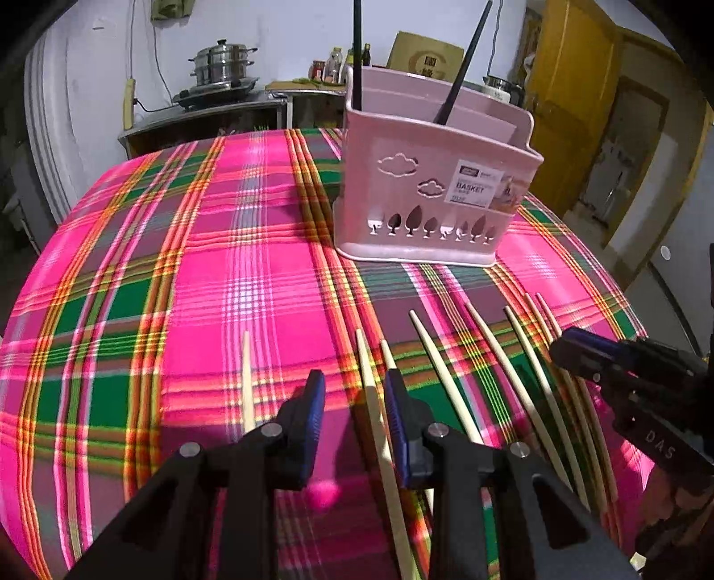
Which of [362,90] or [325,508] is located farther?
[362,90]

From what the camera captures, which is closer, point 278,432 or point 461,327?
point 278,432

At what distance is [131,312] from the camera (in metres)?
0.149

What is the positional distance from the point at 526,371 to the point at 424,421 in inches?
4.70

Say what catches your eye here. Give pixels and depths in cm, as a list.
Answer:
- lone chopstick (247, 383): 13.5 cm

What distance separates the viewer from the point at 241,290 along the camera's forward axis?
174 mm

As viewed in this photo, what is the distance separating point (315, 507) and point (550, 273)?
0.287 metres

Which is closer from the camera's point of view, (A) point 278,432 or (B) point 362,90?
(A) point 278,432

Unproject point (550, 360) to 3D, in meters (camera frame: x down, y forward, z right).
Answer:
(0.040, 0.163, 0.146)

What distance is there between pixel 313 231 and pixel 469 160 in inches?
5.36

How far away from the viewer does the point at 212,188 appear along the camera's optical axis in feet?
0.867

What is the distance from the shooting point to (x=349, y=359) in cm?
15.3

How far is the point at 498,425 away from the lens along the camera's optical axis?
13.3cm

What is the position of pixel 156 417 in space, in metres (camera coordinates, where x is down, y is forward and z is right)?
(0.060, 0.112, -0.107)

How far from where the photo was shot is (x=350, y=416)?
132 mm

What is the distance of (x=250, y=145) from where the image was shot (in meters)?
0.361

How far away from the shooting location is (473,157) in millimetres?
145

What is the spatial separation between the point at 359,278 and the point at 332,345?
0.189 feet
